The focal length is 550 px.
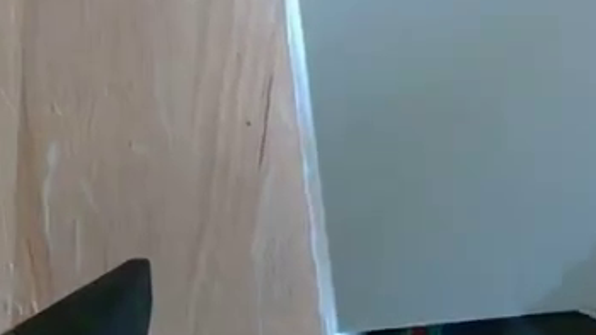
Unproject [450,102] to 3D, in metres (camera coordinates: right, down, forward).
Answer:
(0.021, -0.009, 0.081)

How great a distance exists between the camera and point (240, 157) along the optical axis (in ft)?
0.44

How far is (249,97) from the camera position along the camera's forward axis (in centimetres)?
13.3

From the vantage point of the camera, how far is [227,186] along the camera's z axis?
0.13 metres

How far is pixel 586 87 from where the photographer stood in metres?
0.08

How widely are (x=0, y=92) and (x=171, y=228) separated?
55mm

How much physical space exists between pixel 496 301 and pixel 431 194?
2.0 centimetres

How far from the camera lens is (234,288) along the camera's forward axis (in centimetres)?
13.1

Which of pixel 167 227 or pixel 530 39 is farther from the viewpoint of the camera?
pixel 167 227

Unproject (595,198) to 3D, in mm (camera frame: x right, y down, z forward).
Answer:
(41, 4, 81)

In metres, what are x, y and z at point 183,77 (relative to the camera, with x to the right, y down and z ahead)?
(-0.028, -0.022, 0.133)

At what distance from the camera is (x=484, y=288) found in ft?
0.26

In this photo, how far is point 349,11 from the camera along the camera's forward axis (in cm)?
8.1

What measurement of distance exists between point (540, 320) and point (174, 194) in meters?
0.08

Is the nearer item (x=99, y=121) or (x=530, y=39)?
(x=530, y=39)

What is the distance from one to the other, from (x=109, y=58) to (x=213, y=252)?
5.4 cm

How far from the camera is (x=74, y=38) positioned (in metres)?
0.13

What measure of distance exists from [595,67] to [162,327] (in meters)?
0.10

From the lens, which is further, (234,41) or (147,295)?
(234,41)

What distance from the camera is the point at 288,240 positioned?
0.13m
